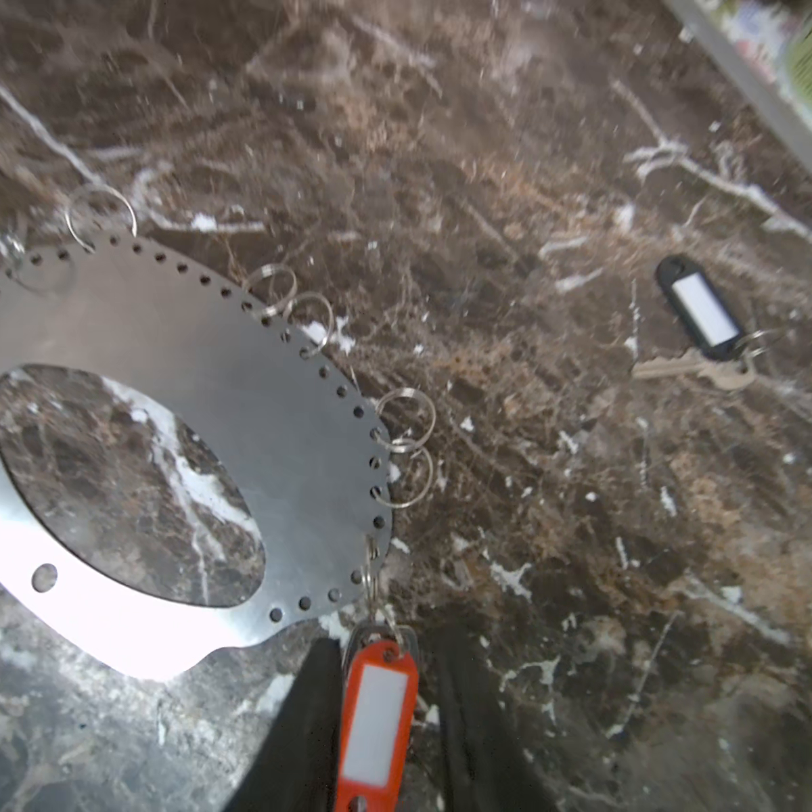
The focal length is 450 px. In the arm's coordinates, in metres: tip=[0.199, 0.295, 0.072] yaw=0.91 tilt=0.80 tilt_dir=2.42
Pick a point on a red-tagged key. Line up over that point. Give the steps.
Red-tagged key: at (377, 717)
Where the gripper would land: (374, 627)
Error right in the image ≈ 0.001 m
Error up in the image ≈ -0.024 m
Image right, in the arm's axes = (cos(yaw), sin(yaw)) = (cos(0.91), sin(0.91)) = (0.614, 0.790)
Image up, in the arm's axes = (-sin(yaw), cos(yaw)) = (-0.790, 0.614)
Move = error right * image right + error up * image up = 0.001 * (0.614, 0.790) + (-0.024) * (-0.790, 0.614) = (0.020, -0.014) m
New position = tip + move = (0.199, 0.295) + (0.020, -0.014) = (0.219, 0.281) m
Distance to move = sqrt(0.020^2 + (-0.014)^2) = 0.024 m
Lined up to begin with (within 0.02 m)? 0.024 >= 0.02, so no
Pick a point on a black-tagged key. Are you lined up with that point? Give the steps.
Black-tagged key: at (700, 308)
Where the gripper would land: (374, 627)
Error right in the image ≈ 0.136 m
Error up in the image ≈ 0.113 m
Image right, in the arm's axes = (cos(yaw), sin(yaw)) = (cos(0.91), sin(0.91)) = (0.614, 0.790)
Image up, in the arm's axes = (-sin(yaw), cos(yaw)) = (-0.790, 0.614)
Move = error right * image right + error up * image up = 0.136 * (0.614, 0.790) + 0.113 * (-0.790, 0.614) = (-0.006, 0.177) m
New position = tip + move = (0.199, 0.295) + (-0.006, 0.177) = (0.193, 0.472) m
Distance to move = sqrt((-0.006)^2 + 0.177^2) = 0.177 m
Lined up (within 0.02 m)? 0.177 >= 0.02, so no
